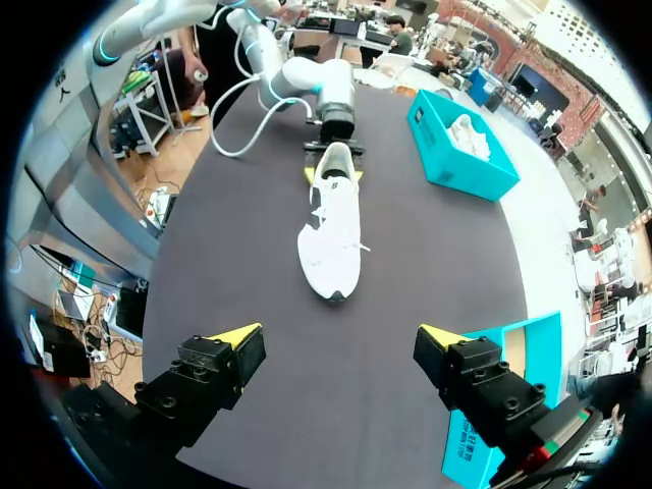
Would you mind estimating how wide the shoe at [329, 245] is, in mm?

Somewhere near 98 mm.

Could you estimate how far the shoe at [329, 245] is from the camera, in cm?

About 35 cm.

